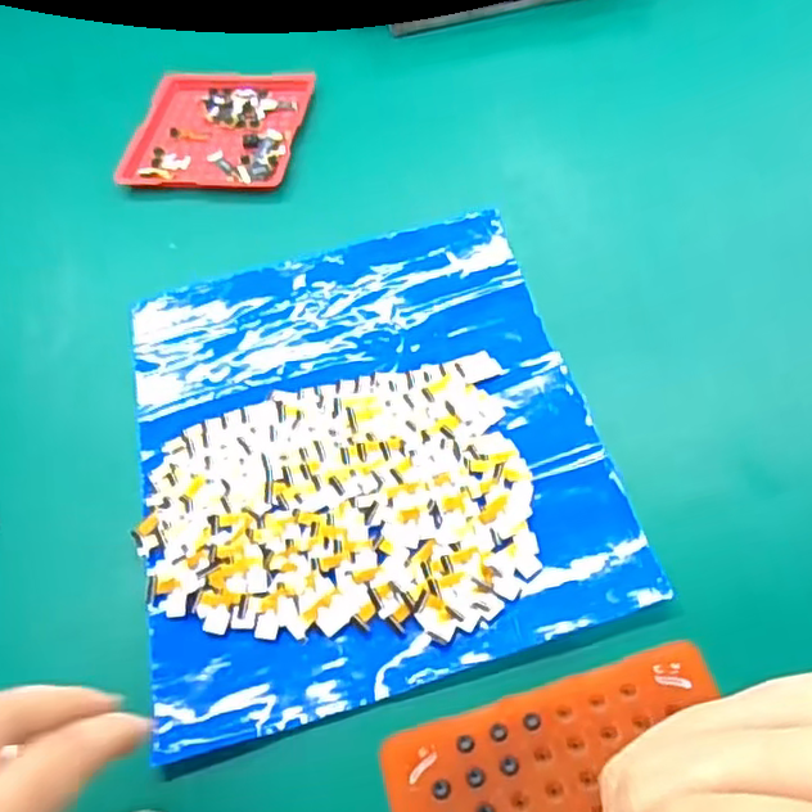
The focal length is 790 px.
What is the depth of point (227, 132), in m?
0.473
